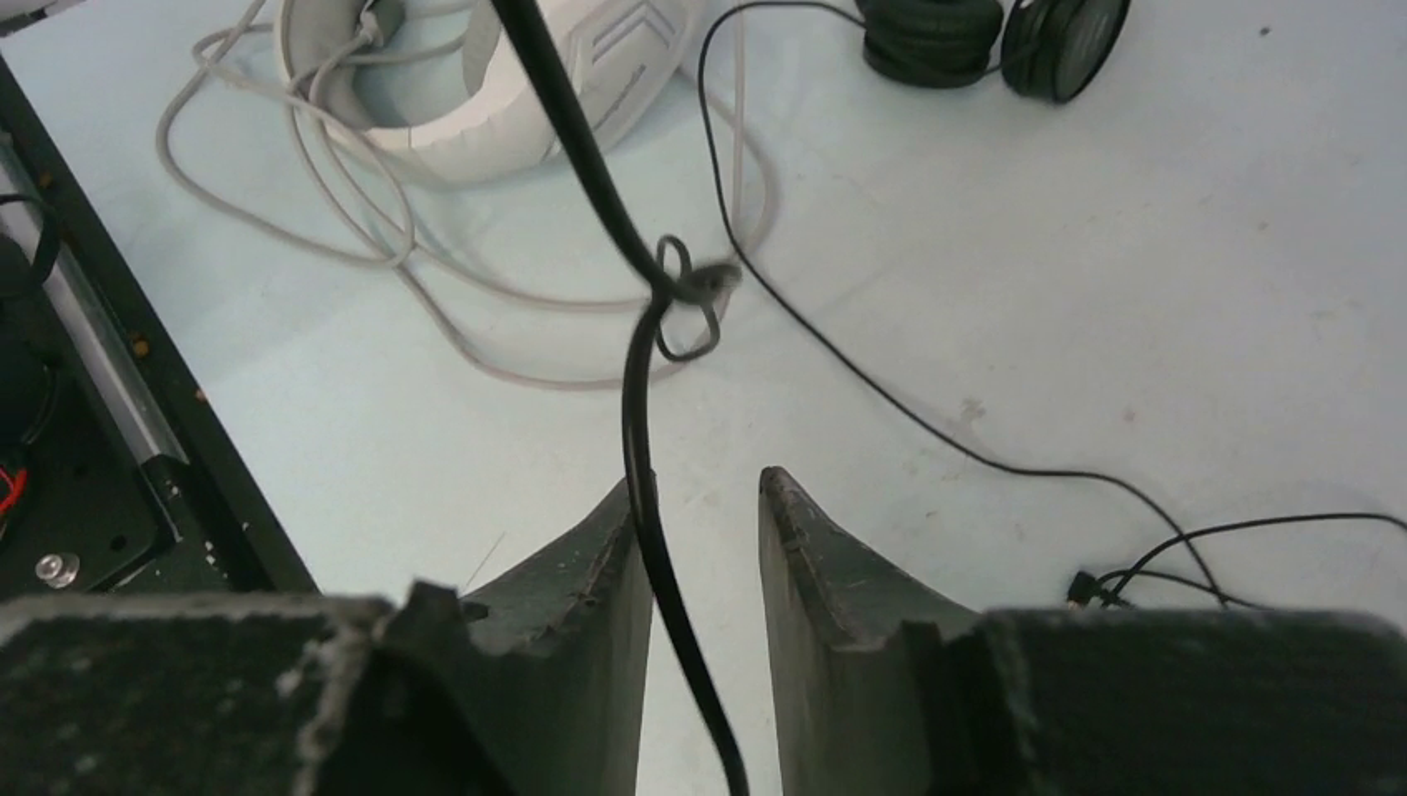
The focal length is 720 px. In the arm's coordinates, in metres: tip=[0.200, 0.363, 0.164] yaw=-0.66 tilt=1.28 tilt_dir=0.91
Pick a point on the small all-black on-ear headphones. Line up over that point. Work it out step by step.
Small all-black on-ear headphones: pixel (929, 37)
Where the gripper would land: (720, 590)
Gap right in the image ≈ 0.106 m
Gap up in the image ≈ 0.255 m
Image right, in the arm's axes = (cos(yaw), sin(yaw)) = (cos(-0.66), sin(-0.66)) = (0.790, -0.613)
Image up, in the arm's axes = (-sin(yaw), cos(yaw)) = (0.613, 0.790)
Move = gap right × image right + gap up × image up = 0.106 × (0.790, -0.613) + 0.255 × (0.613, 0.790) = (0.240, 0.136) m
Goal = tip + move = (0.200, 0.363) + (0.240, 0.136) = (0.440, 0.499) m
Distance to move = √(0.240² + 0.136²) = 0.276 m
Already lined up (within 0.02 m)? 0.276 ≥ 0.02, so no
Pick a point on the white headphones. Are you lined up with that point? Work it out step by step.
White headphones: pixel (623, 40)
Where the gripper would land: (720, 590)
Gap right in the image ≈ -0.038 m
Gap up in the image ≈ 0.220 m
Image right, in the arm's axes = (cos(yaw), sin(yaw)) = (cos(-0.66), sin(-0.66)) = (0.790, -0.613)
Image up, in the arm's axes = (-sin(yaw), cos(yaw)) = (0.613, 0.790)
Move = gap right × image right + gap up × image up = -0.038 × (0.790, -0.613) + 0.220 × (0.613, 0.790) = (0.105, 0.197) m
Goal = tip + move = (0.200, 0.363) + (0.105, 0.197) = (0.305, 0.560) m
Distance to move = √(0.105² + 0.197²) = 0.223 m
Lined up (within 0.02 m)? 0.223 ≥ 0.02, so no
